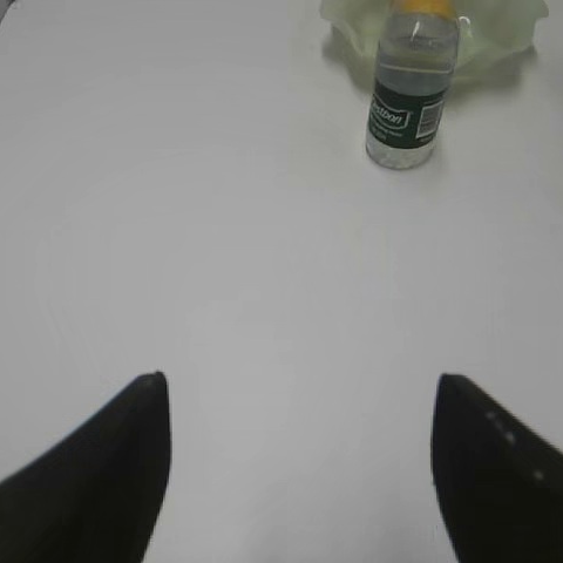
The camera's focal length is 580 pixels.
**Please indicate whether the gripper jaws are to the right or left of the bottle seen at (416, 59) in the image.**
left

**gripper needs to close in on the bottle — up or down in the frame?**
up

